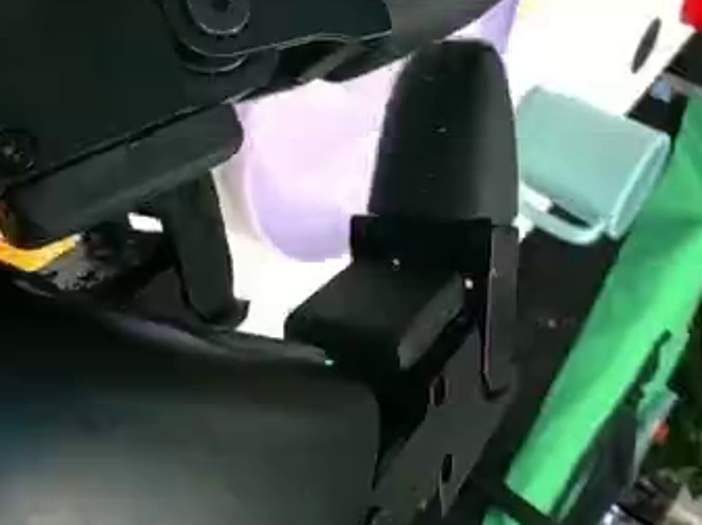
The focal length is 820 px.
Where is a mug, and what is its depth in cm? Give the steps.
Position in the image: (592, 161)
Edges: (554, 234), (601, 111)
Apparent size = sqrt((601 - 554)^2 + (234 - 111)^2) = 132 px
True size: about 9.1 cm
Distance = focal length * true size / apparent size = 820 * 9.1 / 132 = 56.5 cm
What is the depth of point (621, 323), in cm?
101.7
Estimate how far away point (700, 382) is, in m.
4.343
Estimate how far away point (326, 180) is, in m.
0.378
